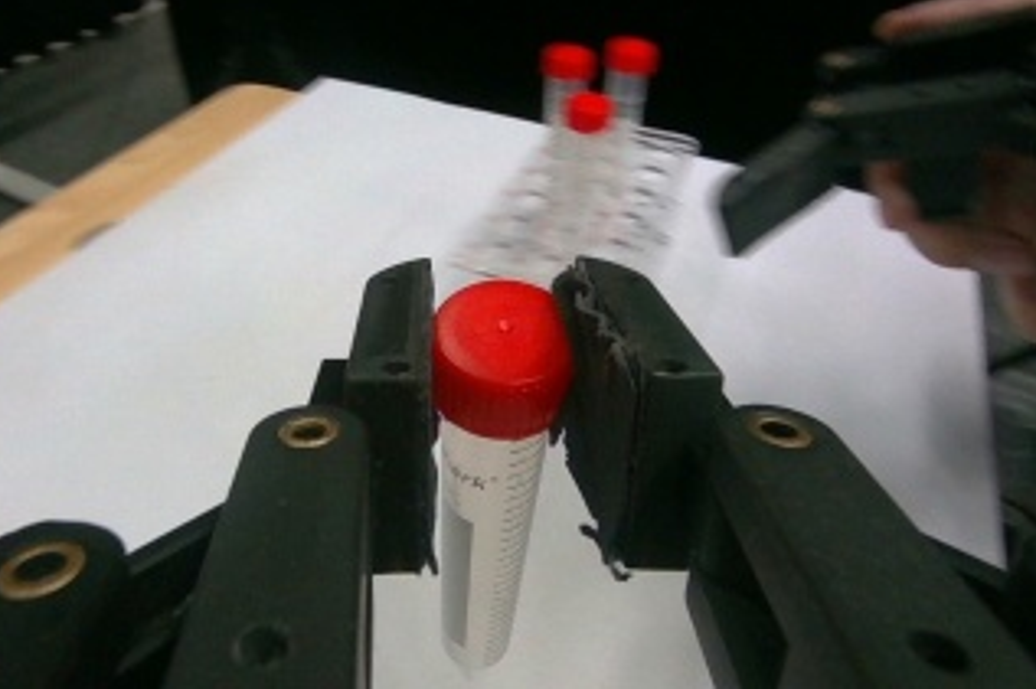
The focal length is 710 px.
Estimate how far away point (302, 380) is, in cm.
36.0
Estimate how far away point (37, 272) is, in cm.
45.8
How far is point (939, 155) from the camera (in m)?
0.195
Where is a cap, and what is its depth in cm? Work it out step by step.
Location: (504, 357)
Opposite edges: (503, 282), (503, 439)
Span in the image = 439 − 282 = 157 px
Actual span ≈ 2.1 cm
Distance = focal length × actual span ÷ span in the image = 710 × 2.1 ÷ 157 = 9.5 cm
